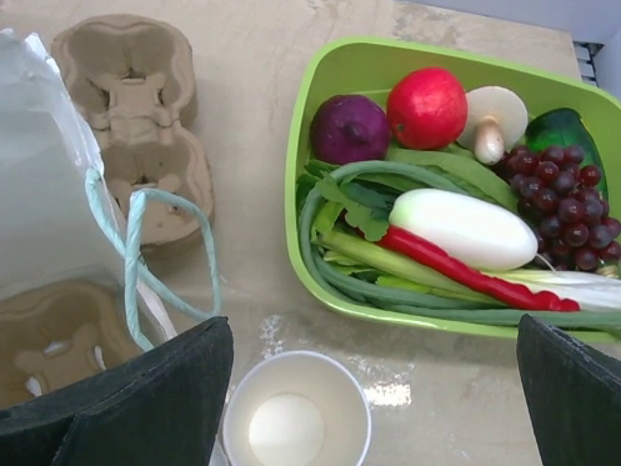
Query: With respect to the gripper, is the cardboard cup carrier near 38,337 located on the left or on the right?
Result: left
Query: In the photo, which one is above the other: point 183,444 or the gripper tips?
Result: the gripper tips
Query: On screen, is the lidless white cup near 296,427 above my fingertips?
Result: no
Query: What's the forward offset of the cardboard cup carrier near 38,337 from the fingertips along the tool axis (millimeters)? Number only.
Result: 105
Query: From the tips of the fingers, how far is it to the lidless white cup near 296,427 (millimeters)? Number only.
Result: 273
